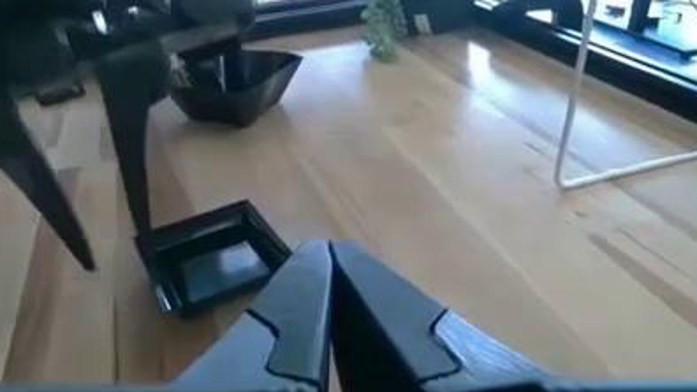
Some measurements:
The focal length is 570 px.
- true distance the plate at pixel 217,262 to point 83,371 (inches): 3.0
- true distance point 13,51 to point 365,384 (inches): 7.8
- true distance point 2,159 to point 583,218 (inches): 10.9
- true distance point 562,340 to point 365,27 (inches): 17.5
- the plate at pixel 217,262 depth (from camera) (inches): 10.7
